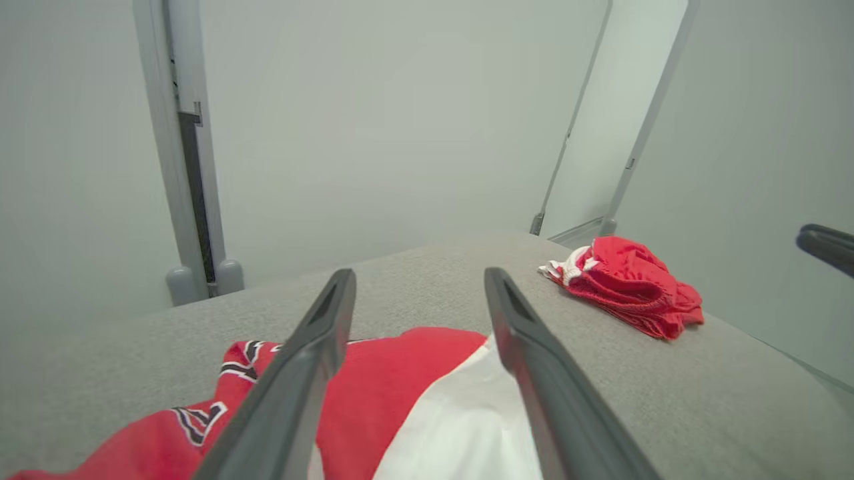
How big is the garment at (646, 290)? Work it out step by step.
Real span ≈ 17.0 cm
Edge pixels: (573, 251), (703, 321)
Apparent span = sqrt((703 - 573)^2 + (321 - 251)^2) = 148 px
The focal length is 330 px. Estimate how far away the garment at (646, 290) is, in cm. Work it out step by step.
Distance from the camera = focal length * real span / apparent span = 330 * 17.0 / 148 = 37.9 cm
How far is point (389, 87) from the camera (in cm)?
64.5
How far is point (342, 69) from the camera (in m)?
0.569
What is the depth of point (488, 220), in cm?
110.5
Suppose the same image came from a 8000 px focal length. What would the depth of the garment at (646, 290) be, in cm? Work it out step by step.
Distance from the camera = focal length * real span / apparent span = 8000 * 17.0 / 148 = 918.9 cm
